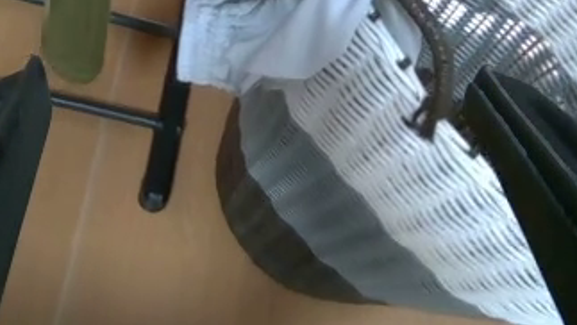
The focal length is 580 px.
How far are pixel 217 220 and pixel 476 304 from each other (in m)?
0.37

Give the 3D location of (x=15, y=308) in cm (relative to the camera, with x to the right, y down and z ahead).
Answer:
(-32.4, 17.3, 67.0)

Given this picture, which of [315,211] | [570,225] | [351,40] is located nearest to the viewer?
[570,225]

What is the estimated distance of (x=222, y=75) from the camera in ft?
1.57

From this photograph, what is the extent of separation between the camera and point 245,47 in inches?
17.80

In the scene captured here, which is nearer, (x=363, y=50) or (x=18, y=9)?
(x=363, y=50)

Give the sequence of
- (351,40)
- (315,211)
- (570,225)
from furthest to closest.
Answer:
(315,211) → (351,40) → (570,225)

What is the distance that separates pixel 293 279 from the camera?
754 mm

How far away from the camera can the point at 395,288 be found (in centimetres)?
59.4

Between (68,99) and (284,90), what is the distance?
0.38 meters

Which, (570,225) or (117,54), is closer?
(570,225)

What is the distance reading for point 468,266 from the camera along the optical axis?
483 millimetres

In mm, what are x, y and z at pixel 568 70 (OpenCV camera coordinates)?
(296, -100, 647)

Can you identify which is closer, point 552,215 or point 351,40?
point 552,215

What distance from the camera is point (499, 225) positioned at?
0.43 m

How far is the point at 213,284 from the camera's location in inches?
29.99

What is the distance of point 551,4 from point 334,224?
1.054 ft

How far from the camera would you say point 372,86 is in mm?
427

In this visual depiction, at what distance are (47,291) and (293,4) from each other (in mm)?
490

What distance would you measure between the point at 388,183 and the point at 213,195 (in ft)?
1.20

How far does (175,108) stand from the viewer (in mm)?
783

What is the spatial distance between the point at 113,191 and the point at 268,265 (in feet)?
0.73

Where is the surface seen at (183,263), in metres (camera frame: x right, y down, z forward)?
(-0.138, 0.130, 0.755)
